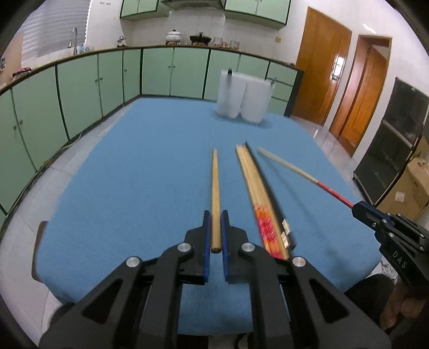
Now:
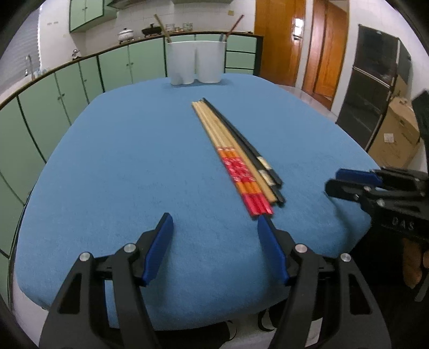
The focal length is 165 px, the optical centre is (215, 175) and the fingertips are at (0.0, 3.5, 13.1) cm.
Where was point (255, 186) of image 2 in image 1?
[276, 246]
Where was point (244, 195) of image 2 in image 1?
[267, 252]
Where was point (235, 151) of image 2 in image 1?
[267, 211]
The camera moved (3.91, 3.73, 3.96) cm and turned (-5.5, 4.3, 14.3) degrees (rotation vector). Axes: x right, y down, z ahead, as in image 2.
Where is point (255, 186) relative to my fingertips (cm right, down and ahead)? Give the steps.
Same point in image 1: (276, 246)
Lens distortion: too large to triangulate
Depth by eye ≈ 14.3 cm
Right of the camera = (x - centre x) · depth / focal length = (255 - 215) · 14.3 / 165 = 3.5 cm
Down from the camera = (y - centre y) · depth / focal length = (186 - 175) · 14.3 / 165 = 1.0 cm
From the fingertips = (right, down, depth) - fingertips = (3.5, 1.0, 14.3) - (0.0, 3.5, 13.1) = (3.5, -2.5, 1.2) cm
Would the fingertips close on that exact spot? no
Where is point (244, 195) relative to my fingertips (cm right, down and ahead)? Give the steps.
Same point in image 1: (267, 252)
Lens distortion: too large to triangulate
Depth by eye ≈ 13.8 cm
Right of the camera = (x - centre x) · depth / focal length = (244 - 215) · 13.8 / 165 = 2.4 cm
Down from the camera = (y - centre y) · depth / focal length = (195 - 175) · 13.8 / 165 = 1.7 cm
From the fingertips = (right, down, depth) - fingertips = (2.4, 1.7, 13.8) - (0.0, 3.5, 13.1) = (2.4, -1.8, 0.7) cm
Would the fingertips close on that exact spot? maybe
